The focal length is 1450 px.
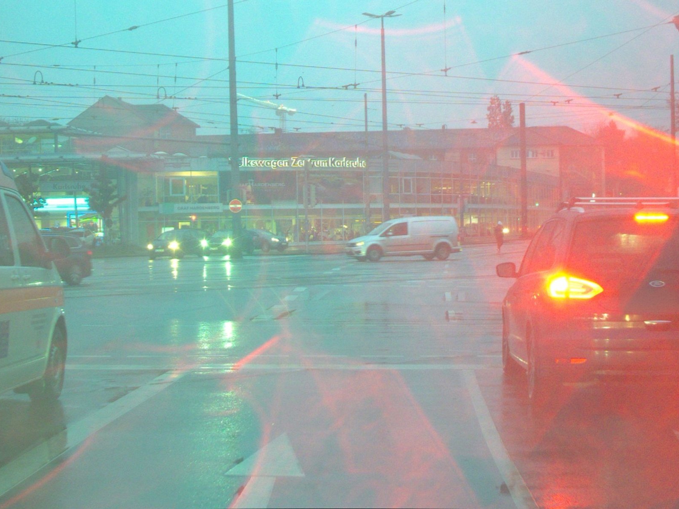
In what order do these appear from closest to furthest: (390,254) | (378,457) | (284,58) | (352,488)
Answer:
(352,488)
(378,457)
(390,254)
(284,58)

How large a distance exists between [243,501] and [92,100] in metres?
12.3

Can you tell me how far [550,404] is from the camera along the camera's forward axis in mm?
11884

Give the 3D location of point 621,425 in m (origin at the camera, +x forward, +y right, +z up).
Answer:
(11.83, 2.28, -1.38)

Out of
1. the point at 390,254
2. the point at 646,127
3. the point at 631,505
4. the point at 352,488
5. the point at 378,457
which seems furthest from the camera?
the point at 390,254

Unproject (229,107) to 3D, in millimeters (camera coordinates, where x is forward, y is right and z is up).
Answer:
(67361, -5114, 6760)

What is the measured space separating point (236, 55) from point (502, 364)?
56.4m

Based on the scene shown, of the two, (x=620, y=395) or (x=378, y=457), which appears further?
(x=620, y=395)

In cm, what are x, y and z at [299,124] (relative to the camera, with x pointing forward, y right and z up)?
(6743, -183, 602)

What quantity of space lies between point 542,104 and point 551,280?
29.5 feet

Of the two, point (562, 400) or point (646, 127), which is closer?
point (562, 400)

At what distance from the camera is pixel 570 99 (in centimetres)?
2022

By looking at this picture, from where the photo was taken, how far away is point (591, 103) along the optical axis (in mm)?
20193

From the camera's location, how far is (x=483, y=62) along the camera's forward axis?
20197 millimetres

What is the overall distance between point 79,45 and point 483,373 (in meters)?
9.93

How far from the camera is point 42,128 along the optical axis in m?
19.7

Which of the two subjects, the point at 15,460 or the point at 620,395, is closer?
the point at 15,460

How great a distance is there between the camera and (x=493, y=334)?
11886 millimetres

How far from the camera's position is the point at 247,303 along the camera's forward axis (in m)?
67.6

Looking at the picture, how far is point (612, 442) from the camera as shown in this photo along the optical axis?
38.3 ft

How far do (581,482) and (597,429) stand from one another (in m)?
0.70

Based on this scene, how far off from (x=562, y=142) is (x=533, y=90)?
32.6 inches

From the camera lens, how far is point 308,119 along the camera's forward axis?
221 feet
